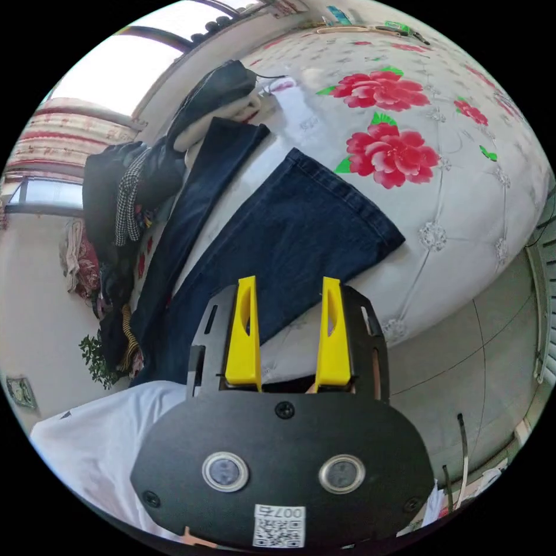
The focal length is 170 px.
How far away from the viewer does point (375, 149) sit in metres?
0.171

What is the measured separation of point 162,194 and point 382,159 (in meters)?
0.615

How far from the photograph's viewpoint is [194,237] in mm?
363

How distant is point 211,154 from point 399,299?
1.683ft

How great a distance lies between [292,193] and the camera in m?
0.233

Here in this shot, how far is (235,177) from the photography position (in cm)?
30.9

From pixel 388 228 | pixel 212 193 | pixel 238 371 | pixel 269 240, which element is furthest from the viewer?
pixel 212 193

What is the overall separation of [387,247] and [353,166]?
0.411 ft

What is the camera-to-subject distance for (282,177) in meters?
0.241

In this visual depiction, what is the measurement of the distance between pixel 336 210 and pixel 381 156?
111mm

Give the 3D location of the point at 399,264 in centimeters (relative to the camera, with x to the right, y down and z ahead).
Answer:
(13.8, -1.6, 15.8)

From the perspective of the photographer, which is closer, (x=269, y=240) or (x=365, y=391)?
(x=365, y=391)

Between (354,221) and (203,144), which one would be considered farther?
(203,144)

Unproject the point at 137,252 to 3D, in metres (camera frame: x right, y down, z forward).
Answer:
(-0.815, -0.154, 0.751)

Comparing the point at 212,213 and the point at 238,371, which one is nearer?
the point at 238,371

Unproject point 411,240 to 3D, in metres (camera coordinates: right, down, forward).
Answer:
(0.152, -0.044, 0.151)

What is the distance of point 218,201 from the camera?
0.332m

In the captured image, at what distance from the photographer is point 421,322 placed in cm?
14.4

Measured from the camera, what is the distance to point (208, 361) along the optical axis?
65 mm

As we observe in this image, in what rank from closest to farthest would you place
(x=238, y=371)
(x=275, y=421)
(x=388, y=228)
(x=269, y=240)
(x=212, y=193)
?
(x=275, y=421) → (x=238, y=371) → (x=388, y=228) → (x=269, y=240) → (x=212, y=193)

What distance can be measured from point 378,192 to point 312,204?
9.1cm

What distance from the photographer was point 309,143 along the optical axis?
22.5 cm
